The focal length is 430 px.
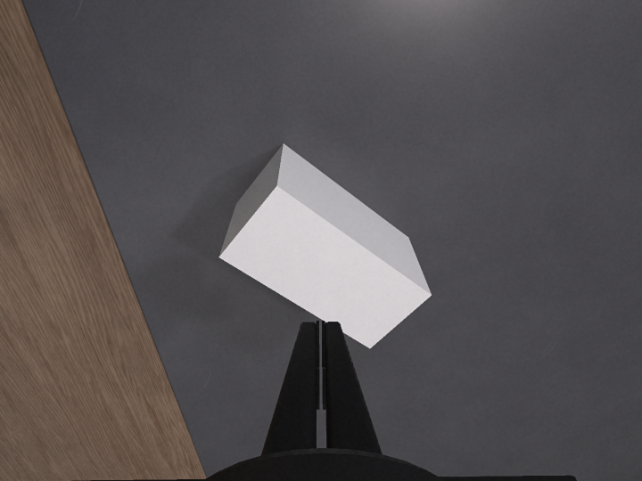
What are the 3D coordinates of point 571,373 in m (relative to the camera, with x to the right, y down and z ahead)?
(0.156, 0.083, 0.270)

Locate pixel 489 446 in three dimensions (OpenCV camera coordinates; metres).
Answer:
(0.118, 0.146, 0.306)

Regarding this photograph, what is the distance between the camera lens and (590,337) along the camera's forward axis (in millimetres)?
255

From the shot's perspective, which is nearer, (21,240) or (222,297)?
(222,297)

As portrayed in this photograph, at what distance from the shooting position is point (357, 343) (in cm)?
25.2

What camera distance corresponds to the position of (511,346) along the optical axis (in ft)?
0.84

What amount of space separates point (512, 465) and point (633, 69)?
274mm

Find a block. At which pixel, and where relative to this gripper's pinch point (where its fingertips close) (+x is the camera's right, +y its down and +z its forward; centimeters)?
(324, 249), offset (0.1, -2.7, 3.3)

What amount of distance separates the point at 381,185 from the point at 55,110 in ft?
2.62

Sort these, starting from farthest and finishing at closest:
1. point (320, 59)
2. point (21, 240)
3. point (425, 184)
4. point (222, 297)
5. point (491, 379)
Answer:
point (21, 240)
point (491, 379)
point (222, 297)
point (425, 184)
point (320, 59)

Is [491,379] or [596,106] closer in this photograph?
[596,106]

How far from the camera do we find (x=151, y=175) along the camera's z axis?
0.645 feet

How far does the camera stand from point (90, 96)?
17.9 cm

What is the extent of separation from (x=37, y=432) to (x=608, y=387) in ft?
4.76

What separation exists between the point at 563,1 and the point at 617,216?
0.11 meters

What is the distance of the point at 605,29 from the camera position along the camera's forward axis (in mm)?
171

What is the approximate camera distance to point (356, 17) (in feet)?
0.55

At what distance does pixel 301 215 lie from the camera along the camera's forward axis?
156 millimetres
